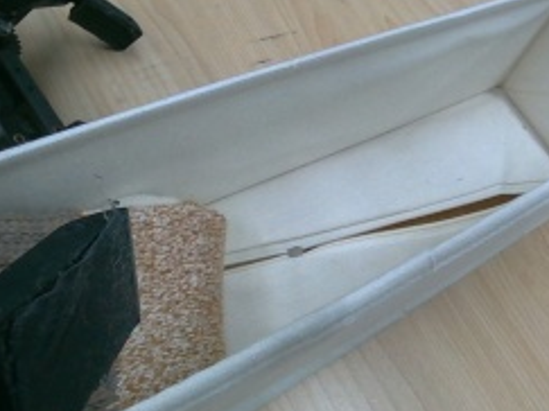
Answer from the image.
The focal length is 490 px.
Q: Please tell me the depth of the tan cloth at (175, 265) as seen from the camera.
Options: 205 millimeters | 77 millimeters | 47 millimeters | 126 millimeters
A: 205 millimeters
Q: Please tell me the depth of pixel (62, 330) as seen from the camera.
Options: 32 millimeters | 71 millimeters | 48 millimeters | 105 millimeters
A: 71 millimeters
Q: Please tell me the depth of the bin wall at (310, 118) as seen from the camera.
Options: 134 millimeters | 260 millimeters
A: 260 millimeters
Q: Please tell me the depth of pixel (317, 12) as seen from the camera.
Options: 136 millimeters | 228 millimeters | 381 millimeters
A: 381 millimeters
Q: Please tell me the depth of pixel (14, 84) as seen from the camera.
Options: 444 millimeters | 74 millimeters | 135 millimeters | 245 millimeters
A: 245 millimeters
Q: Please tell me the depth of pixel (387, 231) as seen from the camera.
Options: 285 millimeters | 193 millimeters
A: 285 millimeters
Q: Depth reading at pixel (475, 111)?
Options: 1568 millimeters | 726 millimeters | 336 millimeters | 156 millimeters
A: 336 millimeters
